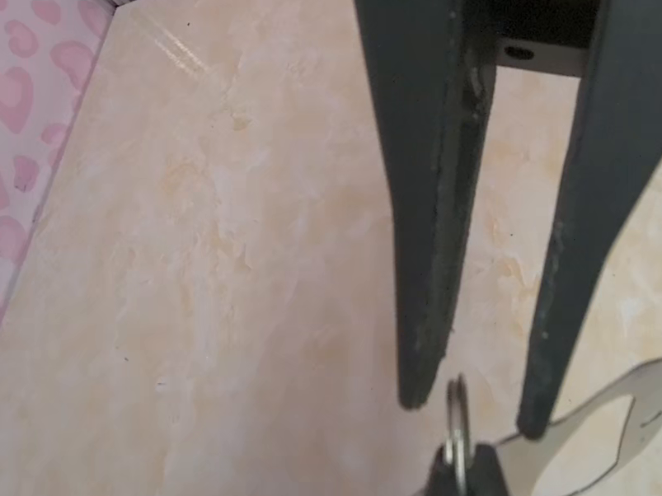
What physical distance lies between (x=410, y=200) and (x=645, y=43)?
4.3 centimetres

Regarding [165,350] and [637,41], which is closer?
[637,41]

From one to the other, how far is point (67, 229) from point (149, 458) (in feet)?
0.87

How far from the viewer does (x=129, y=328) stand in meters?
0.53

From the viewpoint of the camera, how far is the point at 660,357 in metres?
0.29

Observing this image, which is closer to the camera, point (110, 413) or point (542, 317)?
point (542, 317)

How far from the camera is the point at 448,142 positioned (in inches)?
3.49

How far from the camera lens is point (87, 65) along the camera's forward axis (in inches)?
30.65

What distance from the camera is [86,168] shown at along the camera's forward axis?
66.4 centimetres

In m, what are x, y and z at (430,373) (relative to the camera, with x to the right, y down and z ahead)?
(0.019, 0.021, 0.103)

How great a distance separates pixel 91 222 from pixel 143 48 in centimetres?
21.5

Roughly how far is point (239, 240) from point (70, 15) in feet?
1.48

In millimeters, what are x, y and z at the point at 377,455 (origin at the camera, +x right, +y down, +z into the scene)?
(34, 119, 373)

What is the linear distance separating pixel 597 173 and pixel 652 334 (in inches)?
10.79

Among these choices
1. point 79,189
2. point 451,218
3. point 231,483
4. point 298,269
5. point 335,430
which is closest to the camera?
point 451,218

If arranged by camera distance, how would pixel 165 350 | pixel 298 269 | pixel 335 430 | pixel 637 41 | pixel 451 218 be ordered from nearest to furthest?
pixel 637 41 < pixel 451 218 < pixel 335 430 < pixel 298 269 < pixel 165 350

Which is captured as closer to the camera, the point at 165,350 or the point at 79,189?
the point at 165,350

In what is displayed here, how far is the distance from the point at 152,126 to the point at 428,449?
1.436 feet

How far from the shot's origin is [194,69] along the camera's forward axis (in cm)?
63.6

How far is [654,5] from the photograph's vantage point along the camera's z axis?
0.07 metres

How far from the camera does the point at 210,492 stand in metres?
0.43

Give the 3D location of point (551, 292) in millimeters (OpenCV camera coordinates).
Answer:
(35, 7, 85)

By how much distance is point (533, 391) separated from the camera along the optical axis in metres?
0.09
